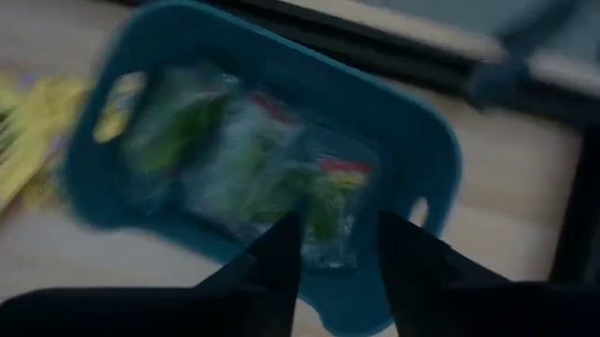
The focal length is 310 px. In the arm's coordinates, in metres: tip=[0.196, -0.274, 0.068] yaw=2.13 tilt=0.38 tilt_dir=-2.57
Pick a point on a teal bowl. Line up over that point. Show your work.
Teal bowl: at (427, 132)
Spot straight below the gripper: (324, 208)
Error right in the image ≈ 0.044 m
Error up in the image ≈ 0.036 m
Image right, in the arm's axes = (cos(yaw), sin(yaw)) = (cos(2.13), sin(2.13)) = (-0.531, 0.848)
Image up, in the arm's axes = (-sin(yaw), cos(yaw)) = (-0.848, -0.531)
Move = error right × image right + error up × image up = 0.044 × (-0.531, 0.848) + 0.036 × (-0.848, -0.531) = (-0.054, 0.018) m
Goal = tip + move = (0.196, -0.274) + (-0.054, 0.018) = (0.142, -0.256) m
Length of the move = √((-0.054)² + 0.018²) = 0.057 m
Lined up to begin with (within 0.02 m)? 0.057 ≥ 0.02, so no
